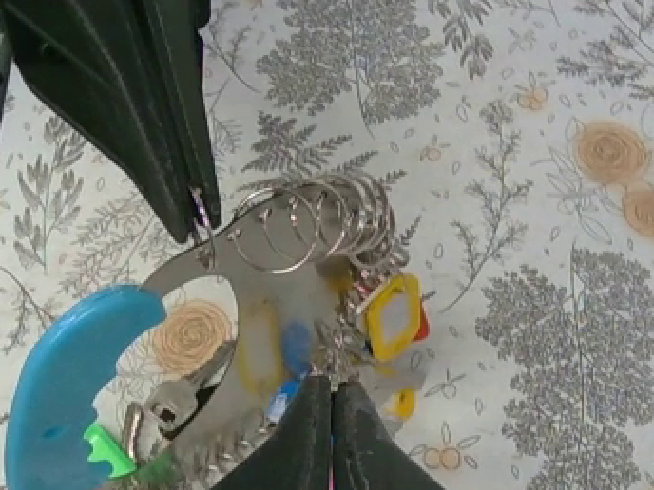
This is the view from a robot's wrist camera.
Depth of point (639,263) from the viewer (cm)? Digits only.
36.2
Report the point-to-point distance between point (69,447) and point (118,173). I need it in cm. Digits only.
22.2
Quick one: depth of point (516,378) (cm)? Digits only.
33.7
